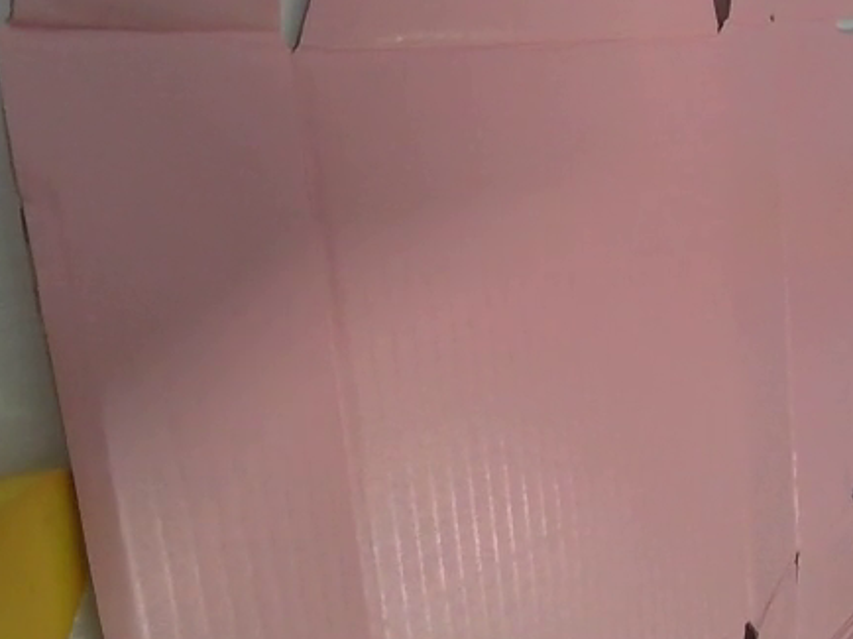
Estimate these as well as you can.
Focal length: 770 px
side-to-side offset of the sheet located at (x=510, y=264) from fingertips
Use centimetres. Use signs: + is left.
-0.9
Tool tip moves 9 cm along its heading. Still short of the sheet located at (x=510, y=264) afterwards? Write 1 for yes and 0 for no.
0
